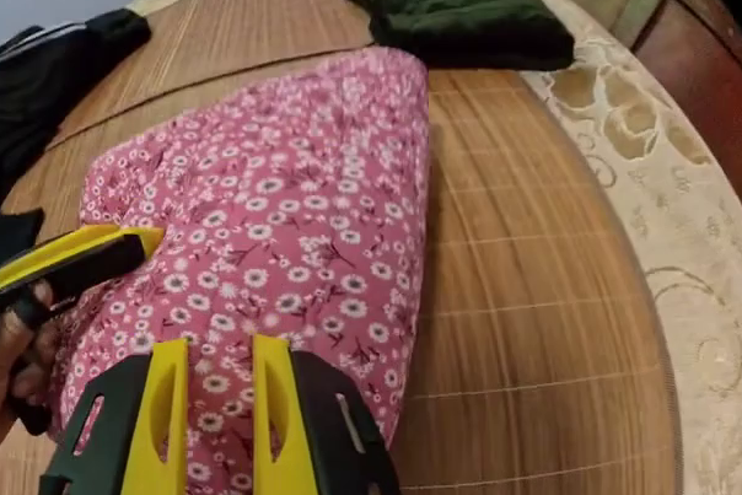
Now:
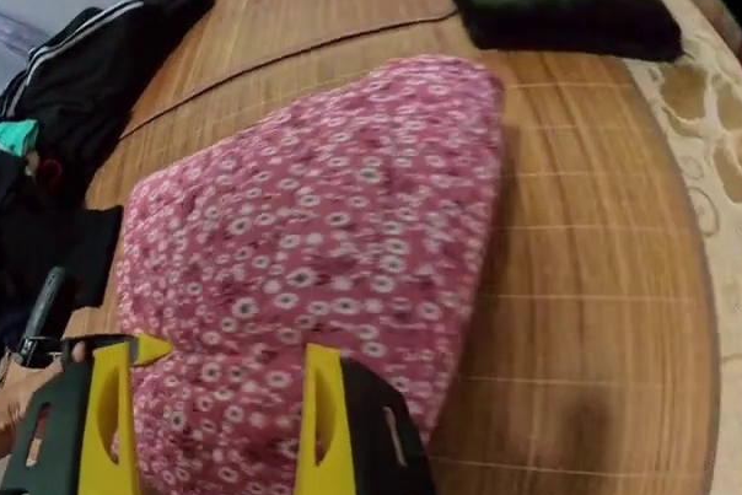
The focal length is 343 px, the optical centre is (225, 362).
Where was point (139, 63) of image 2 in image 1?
[74, 82]
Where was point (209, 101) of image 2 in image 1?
[142, 114]
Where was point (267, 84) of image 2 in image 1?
[200, 97]
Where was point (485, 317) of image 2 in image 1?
[424, 258]
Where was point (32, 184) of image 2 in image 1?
out of view
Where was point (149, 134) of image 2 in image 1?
[76, 144]
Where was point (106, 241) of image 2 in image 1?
[20, 244]
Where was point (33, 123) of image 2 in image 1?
out of view
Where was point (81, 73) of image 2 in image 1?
[17, 84]
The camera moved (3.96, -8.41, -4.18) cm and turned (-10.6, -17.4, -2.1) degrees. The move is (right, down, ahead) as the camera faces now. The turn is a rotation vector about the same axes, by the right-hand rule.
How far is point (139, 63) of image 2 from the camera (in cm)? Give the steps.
In image 1: (74, 82)
Lens distortion: too large to triangulate
Depth ≈ 53.4 cm
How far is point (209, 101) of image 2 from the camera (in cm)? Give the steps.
In image 1: (142, 114)
Lens distortion: too large to triangulate
Depth ≈ 43.4 cm
